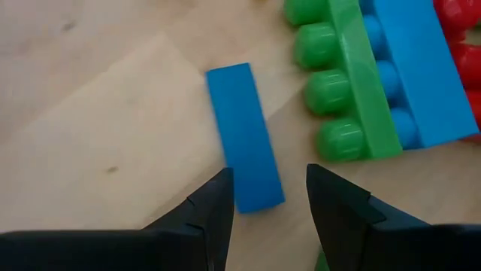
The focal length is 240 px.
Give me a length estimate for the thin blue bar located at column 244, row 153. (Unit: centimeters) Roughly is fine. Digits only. 9
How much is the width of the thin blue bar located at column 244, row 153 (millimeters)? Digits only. 29
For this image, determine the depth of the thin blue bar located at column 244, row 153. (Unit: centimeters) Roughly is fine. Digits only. 15
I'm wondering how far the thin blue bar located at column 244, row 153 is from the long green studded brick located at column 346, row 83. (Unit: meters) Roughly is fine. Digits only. 0.07
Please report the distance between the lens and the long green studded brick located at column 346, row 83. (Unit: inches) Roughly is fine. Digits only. 6
